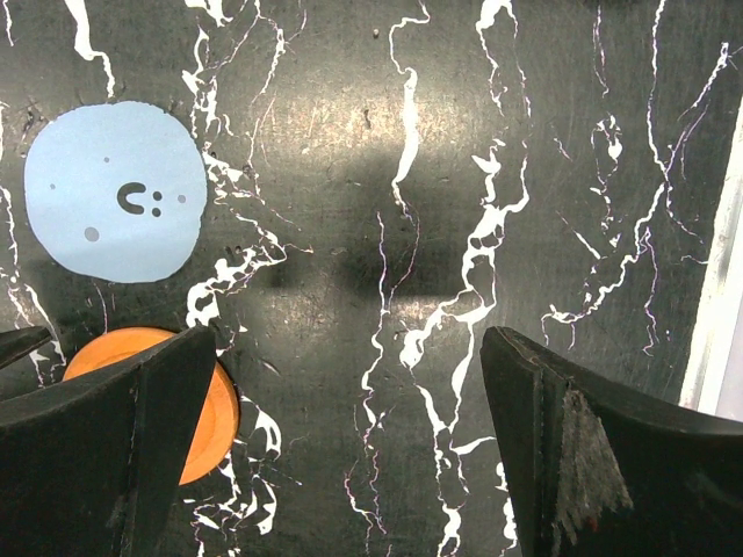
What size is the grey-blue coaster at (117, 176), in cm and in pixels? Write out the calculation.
Real size: about 8.4 cm
Edge pixels: (26, 192), (206, 192)
Apparent size = 206 - 26 = 180 px
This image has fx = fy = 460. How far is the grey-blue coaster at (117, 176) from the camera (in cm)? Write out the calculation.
Depth = focal length * real size / apparent size = 460 * 8.4 / 180 = 21.5 cm
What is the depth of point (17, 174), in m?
0.21
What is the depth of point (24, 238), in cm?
21.7
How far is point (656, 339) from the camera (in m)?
0.23
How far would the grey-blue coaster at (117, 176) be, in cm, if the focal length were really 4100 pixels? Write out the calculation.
Depth = focal length * real size / apparent size = 4100 * 8.4 / 180 = 191.3 cm
